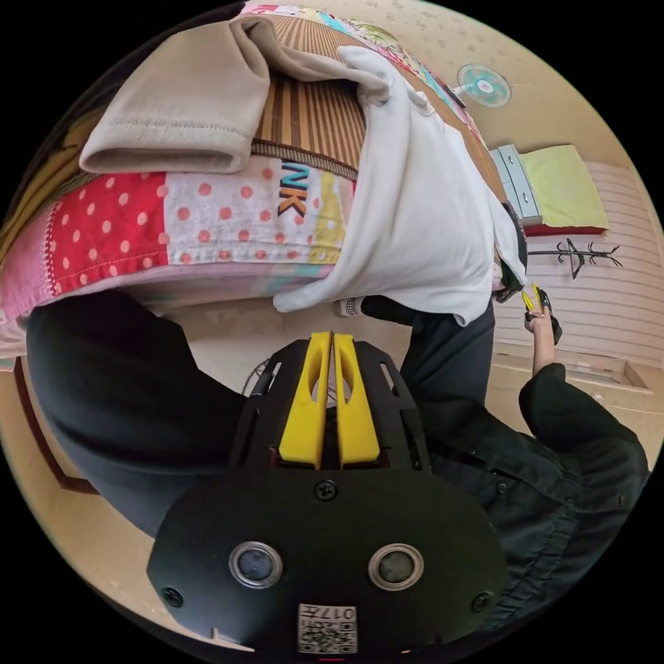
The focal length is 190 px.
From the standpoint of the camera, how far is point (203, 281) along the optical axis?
21.5 cm

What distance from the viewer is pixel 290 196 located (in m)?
0.18

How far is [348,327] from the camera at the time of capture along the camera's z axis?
141.6 cm

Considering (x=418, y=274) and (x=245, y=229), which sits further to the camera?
(x=418, y=274)

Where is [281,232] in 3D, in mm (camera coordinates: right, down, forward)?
(-62, -125, 201)

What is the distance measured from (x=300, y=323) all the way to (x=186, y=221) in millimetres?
1080

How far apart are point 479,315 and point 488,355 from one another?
137 millimetres

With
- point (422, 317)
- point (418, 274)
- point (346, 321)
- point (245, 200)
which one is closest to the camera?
point (245, 200)

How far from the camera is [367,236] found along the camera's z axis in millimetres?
256

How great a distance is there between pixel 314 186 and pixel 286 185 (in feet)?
0.12

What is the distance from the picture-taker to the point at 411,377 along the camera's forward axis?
62.3 cm

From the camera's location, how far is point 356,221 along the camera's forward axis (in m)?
0.23

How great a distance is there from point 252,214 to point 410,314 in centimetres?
69.8

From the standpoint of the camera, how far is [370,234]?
254mm

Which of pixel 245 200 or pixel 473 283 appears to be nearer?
pixel 245 200

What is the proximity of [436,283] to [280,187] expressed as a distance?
0.42 metres

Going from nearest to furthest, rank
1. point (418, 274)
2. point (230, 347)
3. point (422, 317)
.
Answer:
point (418, 274)
point (422, 317)
point (230, 347)

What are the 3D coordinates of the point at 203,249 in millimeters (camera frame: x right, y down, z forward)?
(-139, -96, 164)

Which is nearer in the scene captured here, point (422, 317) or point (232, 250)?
point (232, 250)

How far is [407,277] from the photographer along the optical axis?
1.264 ft

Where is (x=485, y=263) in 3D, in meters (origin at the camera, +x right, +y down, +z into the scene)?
(0.458, -0.234, 0.458)

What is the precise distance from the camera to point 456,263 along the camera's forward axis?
1.320 feet

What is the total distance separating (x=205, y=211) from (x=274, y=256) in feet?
0.32
